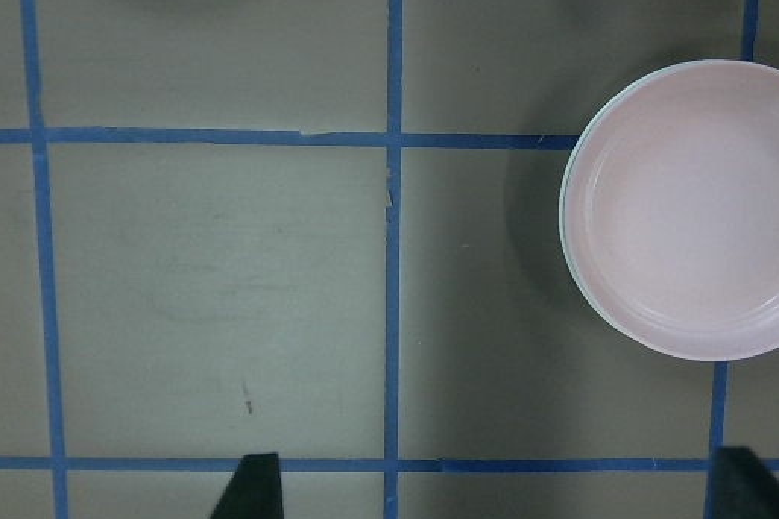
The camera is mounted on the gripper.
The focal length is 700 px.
(1) What's the remaining forward stroke to the pink plate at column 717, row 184?
Solution: Still 33.6 centimeters.
(2) In which lateral direction, left or right, does the pink plate sit relative to the gripper?
Solution: From what I can see, right.
(3) Using the camera on the wrist, should the hand be nudged up or down to point right at the pink plate?
Solution: Up, as the camera sees it.
